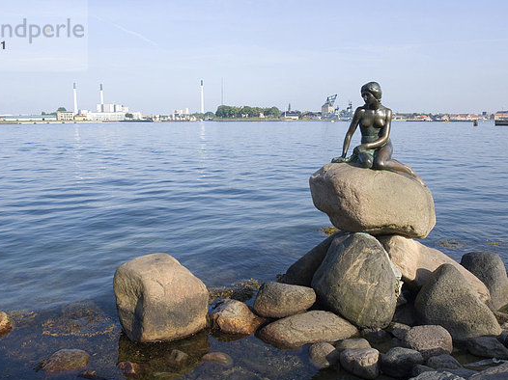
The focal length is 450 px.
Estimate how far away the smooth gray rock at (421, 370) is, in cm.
624.2
